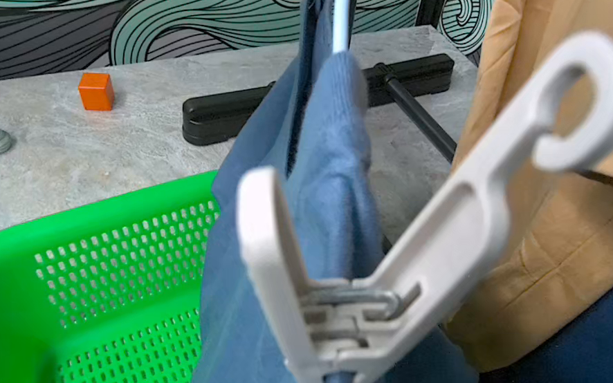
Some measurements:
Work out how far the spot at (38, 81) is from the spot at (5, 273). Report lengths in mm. 350
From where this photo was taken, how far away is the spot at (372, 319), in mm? 82
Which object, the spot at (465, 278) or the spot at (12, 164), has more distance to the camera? spot at (12, 164)
